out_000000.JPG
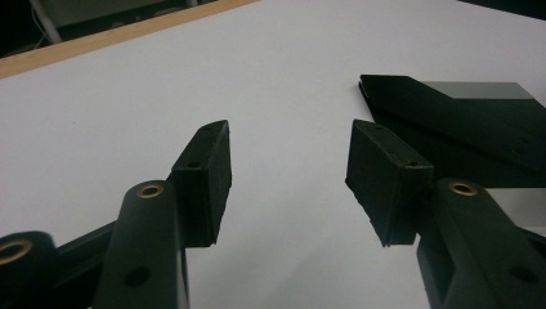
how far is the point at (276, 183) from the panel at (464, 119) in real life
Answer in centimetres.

A string stretched from the panel at (464, 119) to the point at (276, 183) would measure 17.3 centimeters.

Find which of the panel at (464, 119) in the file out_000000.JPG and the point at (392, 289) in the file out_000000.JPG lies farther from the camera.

Between the panel at (464, 119) in the file out_000000.JPG and the point at (392, 289) in the file out_000000.JPG, the more distant from the lens is the panel at (464, 119) in the file out_000000.JPG.

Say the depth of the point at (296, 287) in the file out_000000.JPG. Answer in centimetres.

Relative to the camera, the point at (296, 287) in the file out_000000.JPG sits at a depth of 13.9 centimeters.

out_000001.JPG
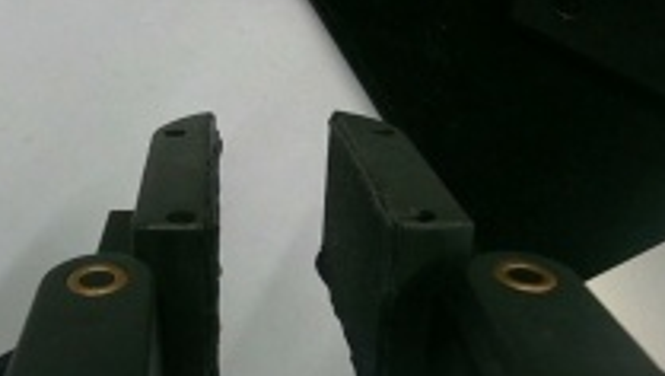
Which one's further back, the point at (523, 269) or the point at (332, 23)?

In this photo, of the point at (523, 269) and the point at (332, 23), the more distant one is the point at (332, 23).

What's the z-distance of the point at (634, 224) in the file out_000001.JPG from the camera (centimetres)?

The camera sees the point at (634, 224) in the file out_000001.JPG at a depth of 17.4 centimeters.

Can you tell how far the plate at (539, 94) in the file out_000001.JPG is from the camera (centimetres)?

The camera depth at the plate at (539, 94) in the file out_000001.JPG is 18.3 centimeters.

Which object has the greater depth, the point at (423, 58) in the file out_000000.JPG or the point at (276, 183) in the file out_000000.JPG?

Between the point at (423, 58) in the file out_000000.JPG and the point at (276, 183) in the file out_000000.JPG, the more distant from the lens is the point at (423, 58) in the file out_000000.JPG.

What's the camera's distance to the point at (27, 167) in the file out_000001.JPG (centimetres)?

The camera's distance to the point at (27, 167) in the file out_000001.JPG comes out to 13.4 centimeters.

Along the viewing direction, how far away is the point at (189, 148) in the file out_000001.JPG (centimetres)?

The estimated depth of the point at (189, 148) in the file out_000001.JPG from the camera is 10.2 centimeters.

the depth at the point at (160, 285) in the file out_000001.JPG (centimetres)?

The depth of the point at (160, 285) in the file out_000001.JPG is 8.1 centimeters.

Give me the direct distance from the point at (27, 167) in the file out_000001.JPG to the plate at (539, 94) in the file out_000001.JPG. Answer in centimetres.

The 3D distance between the point at (27, 167) in the file out_000001.JPG and the plate at (539, 94) in the file out_000001.JPG comes to 12.4 centimeters.

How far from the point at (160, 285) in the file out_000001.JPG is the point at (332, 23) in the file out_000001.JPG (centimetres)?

distance from the point at (332, 23) in the file out_000001.JPG to the point at (160, 285) in the file out_000001.JPG is roughly 10.9 centimeters

